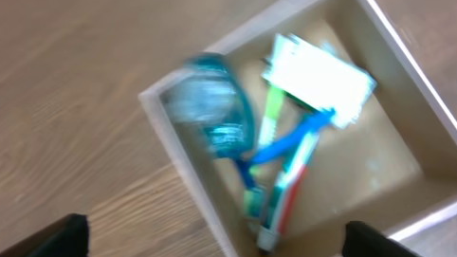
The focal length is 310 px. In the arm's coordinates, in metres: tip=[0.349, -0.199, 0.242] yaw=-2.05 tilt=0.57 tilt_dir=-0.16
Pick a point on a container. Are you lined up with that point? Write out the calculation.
Container: pixel (399, 174)
Spot straight below the gripper: (256, 172)
Gap right in the image ≈ 0.143 m
Gap up in the image ≈ 0.001 m
Image right, in the arm's axes = (cos(yaw), sin(yaw)) = (cos(-2.05), sin(-2.05)) = (-0.461, -0.887)
Image up, in the arm's axes = (-sin(yaw), cos(yaw)) = (0.887, -0.461)
Move = gap right × image right + gap up × image up = 0.143 × (-0.461, -0.887) + 0.001 × (0.887, -0.461) = (-0.065, -0.127) m
Goal = tip + move = (0.349, -0.199) + (-0.065, -0.127) = (0.284, -0.326) m
Length of the move = √((-0.065)² + (-0.127)²) = 0.143 m
Lined up (within 0.02 m)? 0.143 ≥ 0.02, so no
